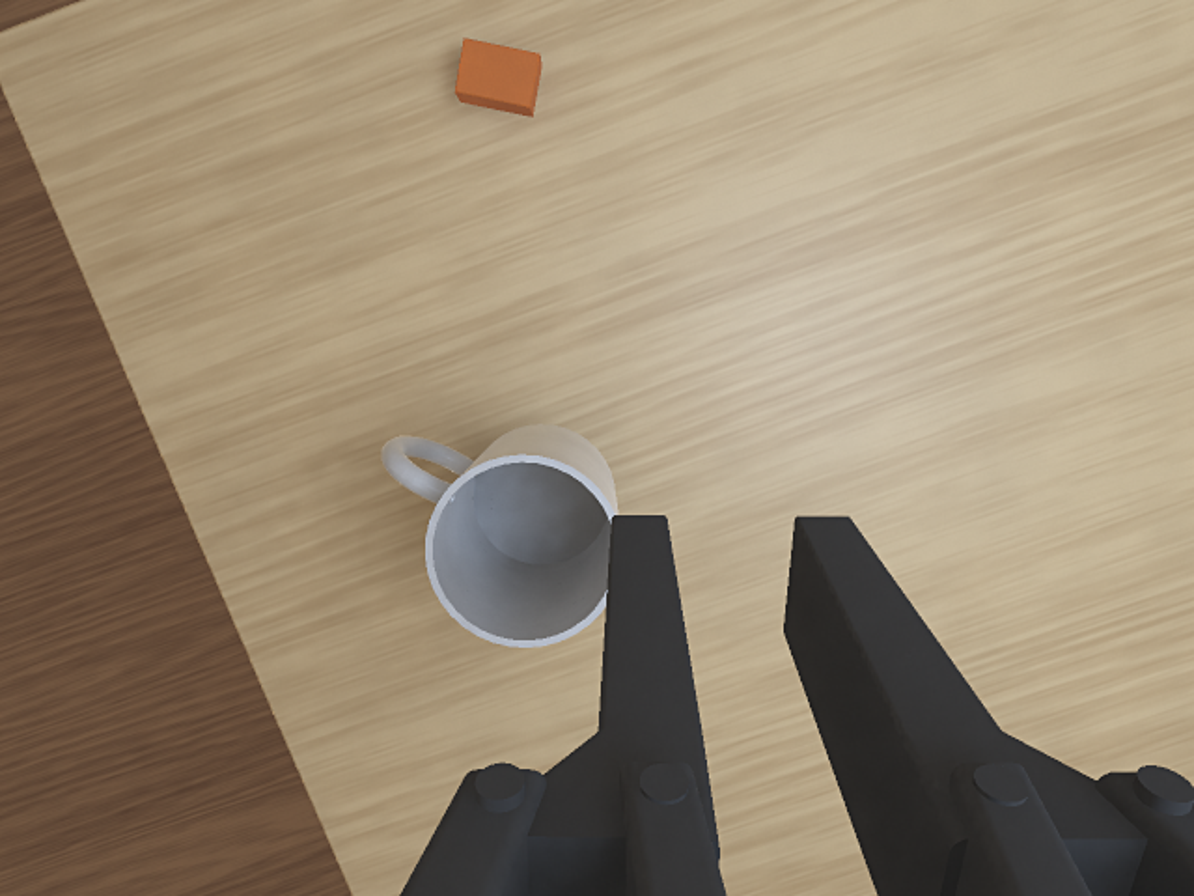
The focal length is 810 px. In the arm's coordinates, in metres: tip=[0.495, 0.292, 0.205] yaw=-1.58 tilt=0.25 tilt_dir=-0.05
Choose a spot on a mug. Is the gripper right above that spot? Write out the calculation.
Mug: at (515, 531)
Spot straight below the gripper: (635, 413)
Offset right in the image ≈ -0.064 m
Offset up in the image ≈ -0.063 m
Image right, in the arm's axes = (cos(yaw), sin(yaw)) = (cos(-1.58), sin(-1.58)) = (-0.009, -1.000)
Image up, in the arm's axes = (-sin(yaw), cos(yaw)) = (1.000, -0.009)
Move = offset right * image right + offset up * image up = -0.064 * (-0.009, -1.000) + (-0.063) * (1.000, -0.009) = (-0.062, 0.065) m
New position = tip + move = (0.495, 0.292) + (-0.062, 0.065) = (0.433, 0.357) m
Distance to move = sqrt((-0.062)^2 + 0.065^2) = 0.090 m
Lined up (within 0.02 m)? 0.090 >= 0.02, so no
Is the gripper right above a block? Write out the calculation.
Block: at (499, 77)
Spot straight below the gripper: (635, 413)
Offset right in the image ≈ -0.067 m
Offset up in the image ≈ 0.163 m
Image right, in the arm's axes = (cos(yaw), sin(yaw)) = (cos(-1.58), sin(-1.58)) = (-0.009, -1.000)
Image up, in the arm's axes = (-sin(yaw), cos(yaw)) = (1.000, -0.009)
Move = offset right * image right + offset up * image up = -0.067 * (-0.009, -1.000) + 0.163 * (1.000, -0.009) = (0.164, 0.066) m
New position = tip + move = (0.495, 0.292) + (0.164, 0.066) = (0.659, 0.358) m
Distance to move = sqrt(0.164^2 + 0.066^2) = 0.177 m
Lined up (within 0.02 m)? 0.177 >= 0.02, so no
